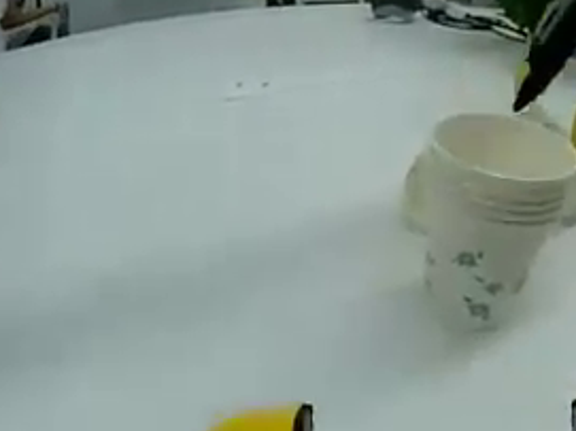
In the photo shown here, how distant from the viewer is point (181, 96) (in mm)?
545

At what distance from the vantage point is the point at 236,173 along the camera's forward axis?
0.386 meters

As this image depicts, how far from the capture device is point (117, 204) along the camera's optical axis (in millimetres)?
354

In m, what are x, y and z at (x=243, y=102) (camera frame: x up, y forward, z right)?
(0.129, 0.520, -0.057)

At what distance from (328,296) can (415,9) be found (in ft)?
2.972

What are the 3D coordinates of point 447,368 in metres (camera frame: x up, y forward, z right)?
(-0.081, 0.214, 0.079)

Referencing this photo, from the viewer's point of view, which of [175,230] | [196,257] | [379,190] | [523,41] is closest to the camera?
[196,257]

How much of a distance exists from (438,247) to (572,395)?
109 millimetres

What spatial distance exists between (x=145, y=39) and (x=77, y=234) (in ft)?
2.100

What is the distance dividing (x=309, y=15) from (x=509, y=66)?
0.505 metres

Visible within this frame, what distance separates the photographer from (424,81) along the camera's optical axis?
0.586m

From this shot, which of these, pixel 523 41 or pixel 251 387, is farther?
pixel 523 41

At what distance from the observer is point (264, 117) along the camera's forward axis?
0.483 metres

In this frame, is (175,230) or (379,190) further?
(379,190)

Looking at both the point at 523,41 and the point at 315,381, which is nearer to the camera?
the point at 315,381

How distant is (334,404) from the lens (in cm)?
20.4

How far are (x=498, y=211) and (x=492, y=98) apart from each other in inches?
17.09

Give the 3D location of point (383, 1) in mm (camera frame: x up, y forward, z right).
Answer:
(494, 937, 194)

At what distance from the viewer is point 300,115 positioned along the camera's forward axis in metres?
0.485

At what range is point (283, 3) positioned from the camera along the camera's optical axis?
300.5 cm

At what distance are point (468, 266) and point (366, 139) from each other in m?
0.257

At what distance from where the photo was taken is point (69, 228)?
33.0cm

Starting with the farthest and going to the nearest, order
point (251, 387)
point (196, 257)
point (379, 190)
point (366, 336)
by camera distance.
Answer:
point (379, 190), point (196, 257), point (366, 336), point (251, 387)
